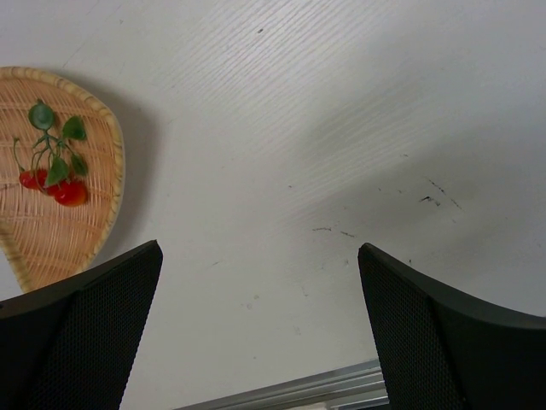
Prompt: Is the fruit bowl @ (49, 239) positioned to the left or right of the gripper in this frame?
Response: Left, as far as I can tell.

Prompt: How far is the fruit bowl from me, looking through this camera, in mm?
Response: Its depth is about 350 millimeters.

